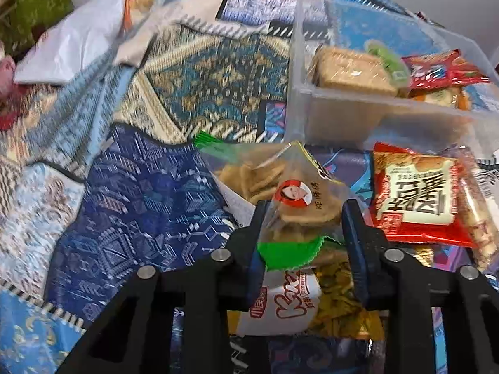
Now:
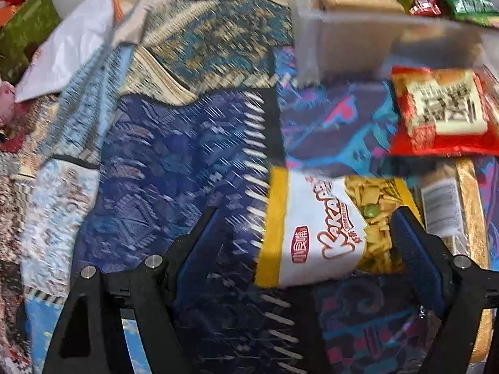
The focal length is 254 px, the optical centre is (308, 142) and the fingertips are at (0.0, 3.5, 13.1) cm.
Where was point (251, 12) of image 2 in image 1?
[252, 58]
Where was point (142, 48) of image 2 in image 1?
[142, 73]
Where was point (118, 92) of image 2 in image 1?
[112, 117]
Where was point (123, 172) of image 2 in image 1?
[108, 203]
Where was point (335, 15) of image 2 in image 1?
[327, 92]
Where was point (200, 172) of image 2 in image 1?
[180, 218]
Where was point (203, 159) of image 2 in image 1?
[184, 206]
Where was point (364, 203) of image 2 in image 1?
[321, 274]
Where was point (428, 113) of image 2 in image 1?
[399, 198]
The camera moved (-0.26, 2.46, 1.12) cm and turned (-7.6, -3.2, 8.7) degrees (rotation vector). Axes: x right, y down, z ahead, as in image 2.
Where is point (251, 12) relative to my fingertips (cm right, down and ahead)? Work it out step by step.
Match in image 1: (252, 58)
Lens distortion: too large to triangulate
Depth by eye ~ 26.1 cm
Right of the camera ~ -6.6 cm
Down from the camera ~ -15.0 cm
Offset = (right, down, depth) - fingertips = (-6.6, -15.0, 26.1) - (0.0, 3.5, 13.1) = (-6.6, -18.5, 13.0) cm
Between the fingers? no
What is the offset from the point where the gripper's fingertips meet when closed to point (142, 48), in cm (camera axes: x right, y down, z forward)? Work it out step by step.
Match in image 1: (142, 73)
Lens distortion: too large to triangulate
Depth by eye ~ 22.6 cm
Right of the camera ~ -18.7 cm
Down from the camera ~ -10.6 cm
Offset = (right, down, depth) - fingertips = (-18.7, -10.6, 22.6) - (0.0, 3.5, 13.1) = (-18.7, -14.1, 9.5) cm
Between the fingers? no
